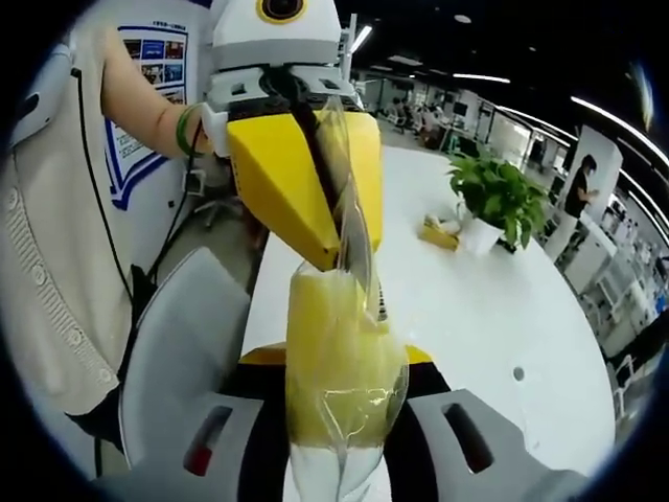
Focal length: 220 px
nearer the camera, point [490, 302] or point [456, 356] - point [456, 356]
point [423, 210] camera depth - 32.1 inches
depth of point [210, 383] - 11.6 inches
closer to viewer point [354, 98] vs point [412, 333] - point [354, 98]
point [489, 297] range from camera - 19.5 inches
